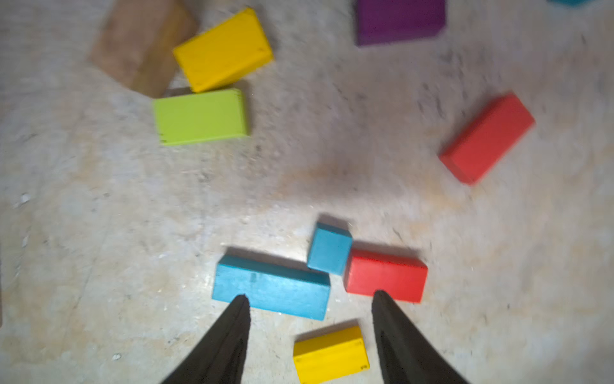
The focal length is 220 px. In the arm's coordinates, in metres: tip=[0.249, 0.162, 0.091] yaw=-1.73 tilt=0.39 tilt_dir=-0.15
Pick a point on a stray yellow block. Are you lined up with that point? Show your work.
Stray yellow block: at (329, 356)
Where the gripper would land: (311, 254)
Error right in the image ≈ 0.015 m
Error up in the image ≈ -0.082 m
Image right, in the arm's axes = (cos(yaw), sin(yaw)) = (cos(-1.73), sin(-1.73)) = (-0.159, -0.987)
Image up, in the arm's axes = (-sin(yaw), cos(yaw)) = (0.987, -0.159)
Move = error right × image right + error up × image up = 0.015 × (-0.159, -0.987) + (-0.082) × (0.987, -0.159) = (-0.083, -0.002) m
New position = tip + move = (0.249, 0.162) + (-0.083, -0.002) = (0.166, 0.160) m
Distance to move = √((-0.083)² + (-0.002)²) = 0.083 m
Lined up (within 0.02 m)? 0.083 ≥ 0.02, so no
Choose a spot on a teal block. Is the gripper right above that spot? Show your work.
Teal block: at (331, 244)
Where the gripper would land: (311, 254)
Error right in the image ≈ 0.015 m
Error up in the image ≈ 0.006 m
Image right, in the arm's axes = (cos(yaw), sin(yaw)) = (cos(-1.73), sin(-1.73)) = (-0.159, -0.987)
Image up, in the arm's axes = (-sin(yaw), cos(yaw)) = (0.987, -0.159)
Move = error right × image right + error up × image up = 0.015 × (-0.159, -0.987) + 0.006 × (0.987, -0.159) = (0.004, -0.016) m
New position = tip + move = (0.249, 0.162) + (0.004, -0.016) = (0.253, 0.146) m
Distance to move = √(0.004² + (-0.016)²) = 0.016 m
Lined up (within 0.02 m)? 0.016 < 0.02, so yes
